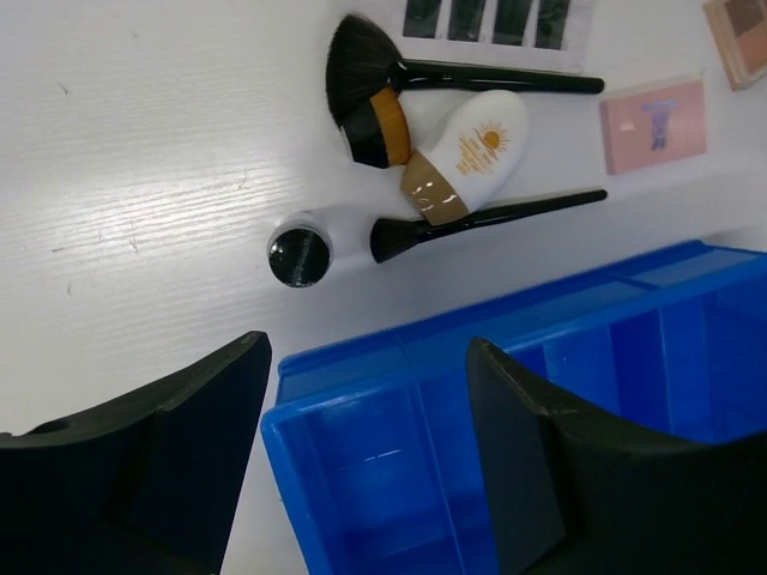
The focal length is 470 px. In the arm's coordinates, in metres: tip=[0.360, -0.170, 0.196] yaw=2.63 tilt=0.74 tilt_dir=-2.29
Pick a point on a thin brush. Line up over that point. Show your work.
Thin brush: pixel (392, 236)
Going straight down, the gripper lands at: (328, 274)
Gap right in the picture ≈ 0.042 m
Gap up in the picture ≈ 0.026 m
Picture right, in the arm's axes = (cos(yaw), sin(yaw)) = (cos(2.63), sin(2.63)) = (-0.872, 0.490)
Picture up, in the arm's axes = (-sin(yaw), cos(yaw)) = (-0.490, -0.872)
Move = gap right × picture right + gap up × picture up = 0.042 × (-0.872, 0.490) + 0.026 × (-0.490, -0.872) = (-0.049, -0.002) m
Target = tip + move = (0.360, -0.170) + (-0.049, -0.002) = (0.311, -0.172) m
Length of the move = √((-0.049)² + (-0.002)²) = 0.049 m
Lined up before moving (within 0.02 m)? 0.049 ≥ 0.02, so no
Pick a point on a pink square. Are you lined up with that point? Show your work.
Pink square: pixel (653, 125)
Going straight down, the gripper lands at: (328, 274)
Gap right in the picture ≈ 0.226 m
Gap up in the picture ≈ 0.105 m
Picture right, in the arm's axes = (cos(yaw), sin(yaw)) = (cos(2.63), sin(2.63)) = (-0.872, 0.490)
Picture up, in the arm's axes = (-sin(yaw), cos(yaw)) = (-0.490, -0.872)
Move = gap right × picture right + gap up × picture up = 0.226 × (-0.872, 0.490) + 0.105 × (-0.490, -0.872) = (-0.249, 0.019) m
Target = tip + move = (0.360, -0.170) + (-0.249, 0.019) = (0.111, -0.151) m
Length of the move = √((-0.249)² + 0.019²) = 0.250 m
Lined up (within 0.02 m)? 0.250 ≥ 0.02, so no
